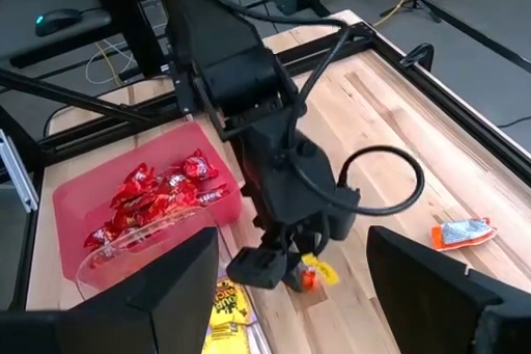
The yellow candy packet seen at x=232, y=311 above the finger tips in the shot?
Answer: no
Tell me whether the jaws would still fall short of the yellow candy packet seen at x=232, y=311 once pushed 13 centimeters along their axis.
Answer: yes
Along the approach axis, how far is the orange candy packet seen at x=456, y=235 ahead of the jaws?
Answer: roughly 26.9 centimeters
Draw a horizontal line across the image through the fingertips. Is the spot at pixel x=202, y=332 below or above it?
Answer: below
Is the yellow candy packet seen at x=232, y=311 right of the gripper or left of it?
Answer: left
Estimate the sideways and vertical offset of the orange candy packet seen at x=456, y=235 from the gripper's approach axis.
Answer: 22.5 centimeters right / 15.0 centimeters down
